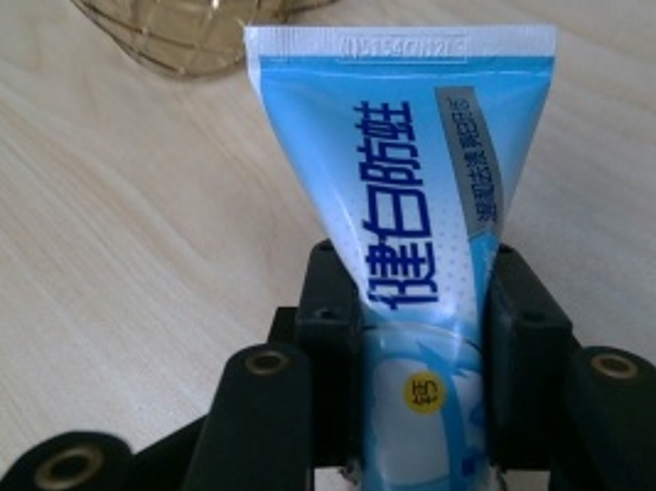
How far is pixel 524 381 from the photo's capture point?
7.4 cm

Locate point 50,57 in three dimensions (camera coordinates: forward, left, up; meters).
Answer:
(0.210, 0.107, 0.073)

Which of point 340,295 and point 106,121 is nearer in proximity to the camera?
point 340,295

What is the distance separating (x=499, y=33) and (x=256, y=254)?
0.10 metres

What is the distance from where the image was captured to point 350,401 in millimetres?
77

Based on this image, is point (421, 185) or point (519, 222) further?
point (519, 222)

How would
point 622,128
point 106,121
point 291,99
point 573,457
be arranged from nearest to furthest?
point 573,457 → point 291,99 → point 622,128 → point 106,121

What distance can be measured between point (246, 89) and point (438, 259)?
12.1 centimetres

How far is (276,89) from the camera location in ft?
0.30

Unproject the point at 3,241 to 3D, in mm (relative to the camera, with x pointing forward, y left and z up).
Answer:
(189, 111, 1)

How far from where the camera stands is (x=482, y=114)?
0.289 feet

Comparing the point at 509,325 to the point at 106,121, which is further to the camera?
the point at 106,121

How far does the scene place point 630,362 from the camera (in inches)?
2.67

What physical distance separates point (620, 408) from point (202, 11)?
15.1cm

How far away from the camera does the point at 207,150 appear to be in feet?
0.58

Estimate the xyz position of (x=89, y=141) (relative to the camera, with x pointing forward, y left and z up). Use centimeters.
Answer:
(19.2, 8.4, 3.7)

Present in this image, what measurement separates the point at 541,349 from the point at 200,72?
151mm

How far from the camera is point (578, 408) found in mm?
63

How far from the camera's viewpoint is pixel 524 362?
73 millimetres

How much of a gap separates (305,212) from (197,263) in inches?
1.45

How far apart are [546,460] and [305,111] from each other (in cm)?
6.6

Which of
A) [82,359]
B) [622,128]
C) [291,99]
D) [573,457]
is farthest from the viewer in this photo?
[82,359]

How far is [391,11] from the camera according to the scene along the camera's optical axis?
0.17 meters
